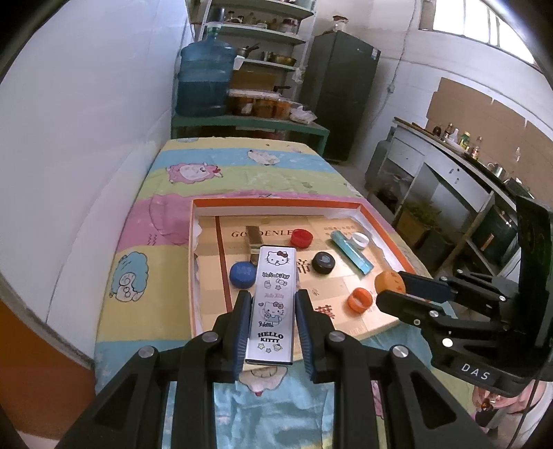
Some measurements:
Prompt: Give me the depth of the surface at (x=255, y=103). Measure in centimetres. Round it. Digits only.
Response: 90

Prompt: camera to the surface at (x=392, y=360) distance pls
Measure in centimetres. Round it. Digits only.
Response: 6

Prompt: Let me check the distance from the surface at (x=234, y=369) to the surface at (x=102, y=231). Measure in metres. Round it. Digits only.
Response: 0.24

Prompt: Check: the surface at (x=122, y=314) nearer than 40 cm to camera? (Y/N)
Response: Y.

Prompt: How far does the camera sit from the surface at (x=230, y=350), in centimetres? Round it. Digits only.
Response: 7

